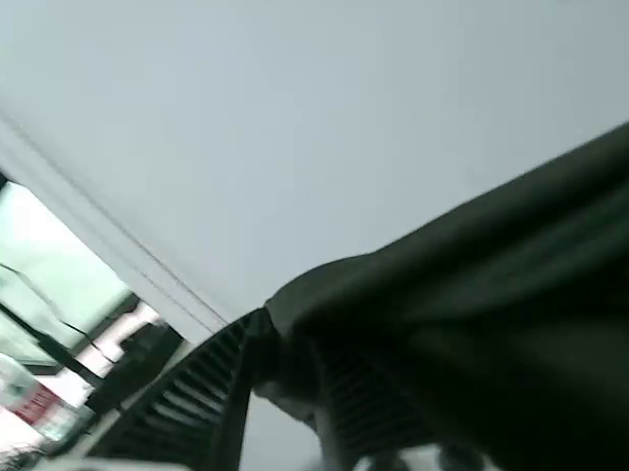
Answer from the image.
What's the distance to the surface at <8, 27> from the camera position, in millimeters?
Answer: Roughly 545 millimeters.
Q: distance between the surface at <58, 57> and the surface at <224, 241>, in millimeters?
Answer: Roughly 289 millimeters.
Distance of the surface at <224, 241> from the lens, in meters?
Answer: Roughly 0.529 meters.
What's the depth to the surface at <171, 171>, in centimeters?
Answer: Roughly 53.0 centimeters.
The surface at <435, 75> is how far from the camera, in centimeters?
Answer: Roughly 47.8 centimeters.
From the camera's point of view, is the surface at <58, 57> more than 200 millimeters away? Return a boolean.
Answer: True
